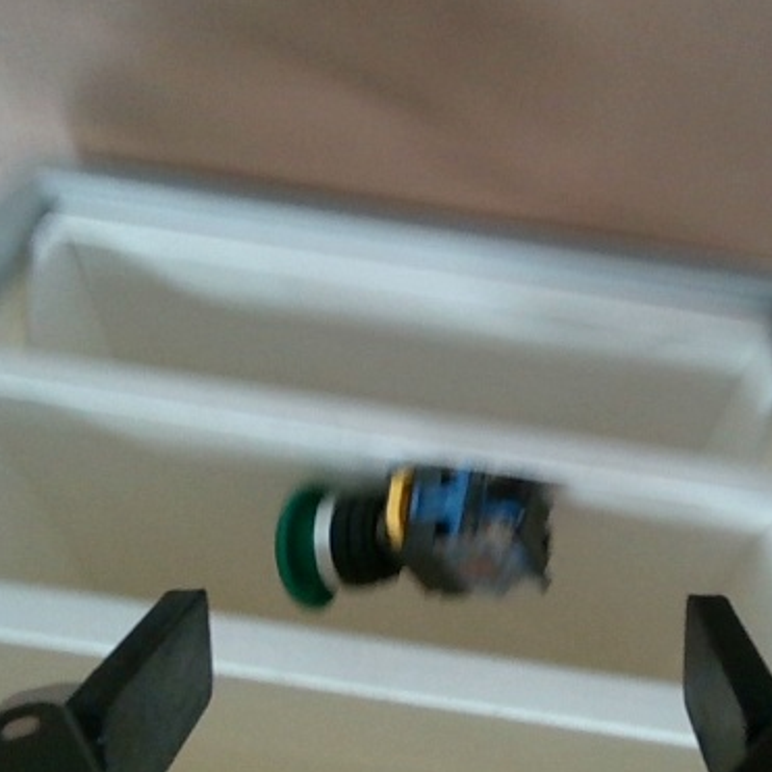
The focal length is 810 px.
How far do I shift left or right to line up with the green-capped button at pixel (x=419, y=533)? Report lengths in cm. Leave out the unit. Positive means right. -1
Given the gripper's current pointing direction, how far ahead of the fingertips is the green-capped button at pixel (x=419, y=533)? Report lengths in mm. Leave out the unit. 61
